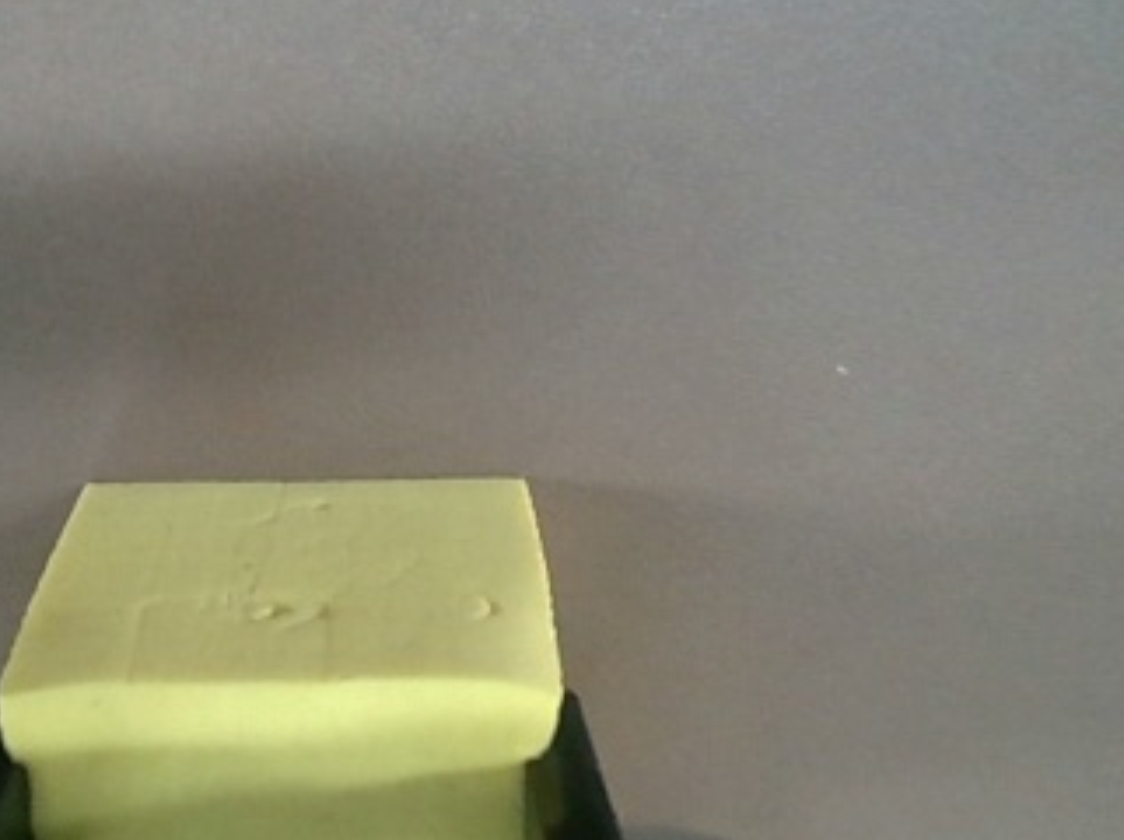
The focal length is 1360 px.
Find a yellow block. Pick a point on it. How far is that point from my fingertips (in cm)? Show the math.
Where the fingertips would meet: pixel (287, 757), depth ≈ 16.4 cm
Yellow block: pixel (285, 694), depth ≈ 13.8 cm
Ahead = object depth − fingertip depth = 13.8 − 16.4 = -2.6 cm
Right of the fingertips ≈ 0.2 cm
Down from the fingertips ≈ -1.6 cm
Straight-line distance = √(ahead² + right² + down²) = √((-2.6)² + 0.2² + (-1.6)²) = 3.1 cm
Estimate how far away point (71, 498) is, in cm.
18.9
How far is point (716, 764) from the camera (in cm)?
19.7
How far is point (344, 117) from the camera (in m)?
0.179
